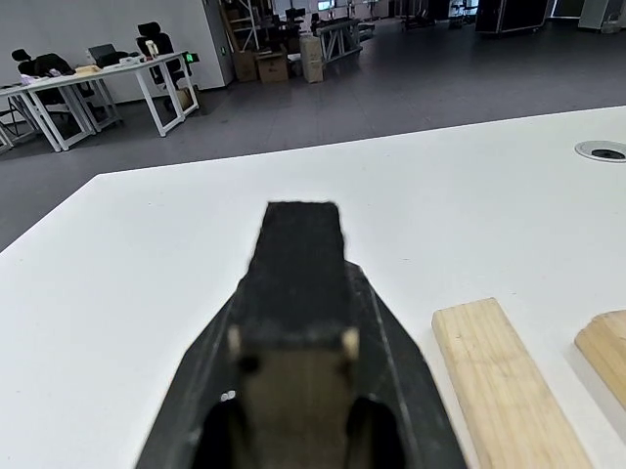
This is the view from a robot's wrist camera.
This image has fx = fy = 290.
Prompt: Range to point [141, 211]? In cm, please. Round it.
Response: ~39 cm

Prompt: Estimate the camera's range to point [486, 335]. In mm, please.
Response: ~158 mm

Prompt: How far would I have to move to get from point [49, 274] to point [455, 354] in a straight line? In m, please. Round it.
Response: ~0.38 m

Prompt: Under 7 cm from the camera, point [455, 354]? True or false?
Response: False

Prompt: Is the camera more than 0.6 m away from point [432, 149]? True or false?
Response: False

